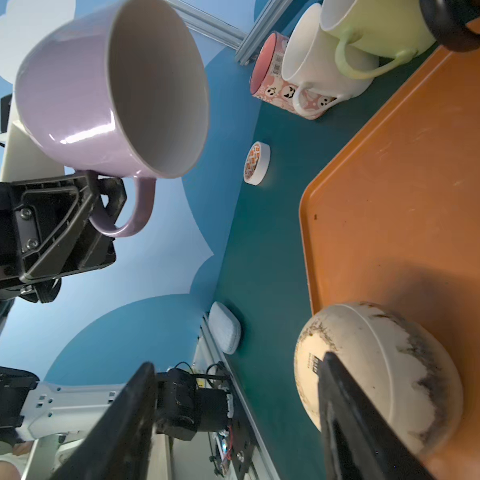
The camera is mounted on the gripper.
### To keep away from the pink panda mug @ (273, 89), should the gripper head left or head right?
Left.

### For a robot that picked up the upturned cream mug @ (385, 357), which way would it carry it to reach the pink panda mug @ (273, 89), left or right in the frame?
Left.

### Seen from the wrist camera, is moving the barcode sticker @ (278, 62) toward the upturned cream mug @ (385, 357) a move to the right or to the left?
Right.

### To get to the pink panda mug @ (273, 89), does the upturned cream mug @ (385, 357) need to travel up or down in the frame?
Up.

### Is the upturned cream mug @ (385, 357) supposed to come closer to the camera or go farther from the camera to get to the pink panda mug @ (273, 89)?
Farther.

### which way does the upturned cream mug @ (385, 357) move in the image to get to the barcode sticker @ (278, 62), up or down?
Up.

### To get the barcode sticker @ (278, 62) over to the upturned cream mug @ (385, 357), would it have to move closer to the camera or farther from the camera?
Closer.

